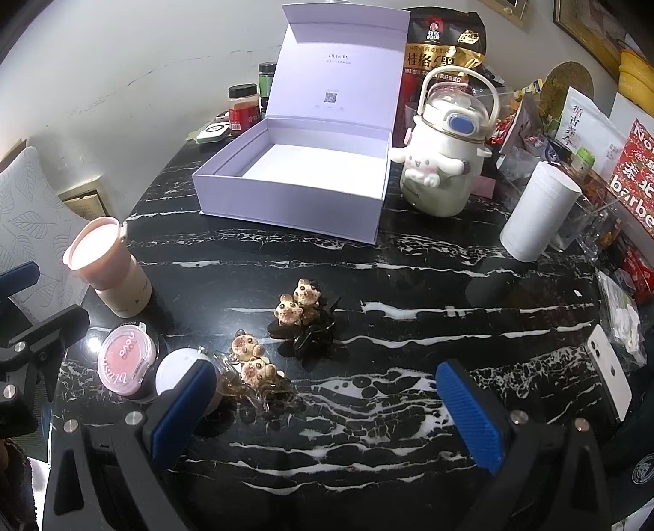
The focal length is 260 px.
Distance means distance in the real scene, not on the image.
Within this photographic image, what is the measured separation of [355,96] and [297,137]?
0.13 metres

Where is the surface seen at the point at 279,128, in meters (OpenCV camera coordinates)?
(-0.084, -0.248, 0.424)

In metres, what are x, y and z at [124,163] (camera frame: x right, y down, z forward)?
(-0.641, -0.340, 0.607)

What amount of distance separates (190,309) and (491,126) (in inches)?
15.02

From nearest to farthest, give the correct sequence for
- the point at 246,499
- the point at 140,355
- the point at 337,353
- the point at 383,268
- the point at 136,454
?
the point at 136,454, the point at 246,499, the point at 140,355, the point at 337,353, the point at 383,268

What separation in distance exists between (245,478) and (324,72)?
0.55 metres

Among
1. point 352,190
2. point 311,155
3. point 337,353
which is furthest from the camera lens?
point 311,155

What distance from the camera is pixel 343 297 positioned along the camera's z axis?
0.24 meters

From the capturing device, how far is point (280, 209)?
0.28m

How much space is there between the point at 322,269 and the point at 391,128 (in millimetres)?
288

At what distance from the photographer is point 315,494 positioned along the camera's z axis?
12.8 centimetres

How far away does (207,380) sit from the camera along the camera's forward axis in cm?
9.4

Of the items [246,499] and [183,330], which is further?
[183,330]

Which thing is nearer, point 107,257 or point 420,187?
point 107,257

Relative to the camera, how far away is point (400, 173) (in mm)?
408

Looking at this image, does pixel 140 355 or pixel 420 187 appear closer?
pixel 140 355

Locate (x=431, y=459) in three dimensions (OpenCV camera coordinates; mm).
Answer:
(79, 143, 145)

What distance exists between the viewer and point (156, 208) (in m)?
0.33

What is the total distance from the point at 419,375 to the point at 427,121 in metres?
0.27

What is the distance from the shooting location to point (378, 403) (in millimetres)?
177

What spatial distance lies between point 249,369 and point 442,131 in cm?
29.1

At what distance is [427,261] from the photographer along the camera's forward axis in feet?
0.91

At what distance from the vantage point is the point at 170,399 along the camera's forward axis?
0.07 meters
